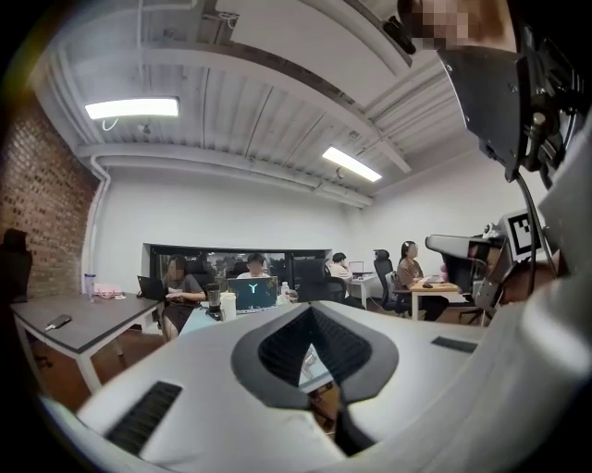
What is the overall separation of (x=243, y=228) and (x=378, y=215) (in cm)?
277.1

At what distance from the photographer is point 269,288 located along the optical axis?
949 mm

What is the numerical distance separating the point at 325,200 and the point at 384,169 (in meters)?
1.459

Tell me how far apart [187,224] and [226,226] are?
594 mm

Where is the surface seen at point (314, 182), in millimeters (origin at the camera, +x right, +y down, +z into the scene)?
(263, -879, 2224)

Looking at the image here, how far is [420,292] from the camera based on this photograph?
0.946m

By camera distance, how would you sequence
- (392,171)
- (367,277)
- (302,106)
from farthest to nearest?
(392,171) → (367,277) → (302,106)

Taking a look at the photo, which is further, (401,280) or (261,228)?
(261,228)

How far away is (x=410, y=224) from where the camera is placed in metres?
2.255

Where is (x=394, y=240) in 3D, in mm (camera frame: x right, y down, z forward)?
(1963, 113, 2514)

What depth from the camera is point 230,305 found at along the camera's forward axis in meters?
0.662

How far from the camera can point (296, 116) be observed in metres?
1.417

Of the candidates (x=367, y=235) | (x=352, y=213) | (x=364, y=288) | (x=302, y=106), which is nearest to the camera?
(x=302, y=106)

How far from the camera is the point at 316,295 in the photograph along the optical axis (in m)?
0.891

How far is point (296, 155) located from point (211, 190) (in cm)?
150.7

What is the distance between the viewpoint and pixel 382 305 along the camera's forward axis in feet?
4.798

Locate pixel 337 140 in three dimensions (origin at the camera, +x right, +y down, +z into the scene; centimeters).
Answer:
(58.3, -141.7, 181.4)

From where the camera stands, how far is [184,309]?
3.559 ft

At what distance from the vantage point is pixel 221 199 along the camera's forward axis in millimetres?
2067

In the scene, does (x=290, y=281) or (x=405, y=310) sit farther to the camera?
(x=290, y=281)

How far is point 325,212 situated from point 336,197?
53.7cm

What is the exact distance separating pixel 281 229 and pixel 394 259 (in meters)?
2.333

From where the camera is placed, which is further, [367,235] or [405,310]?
[367,235]
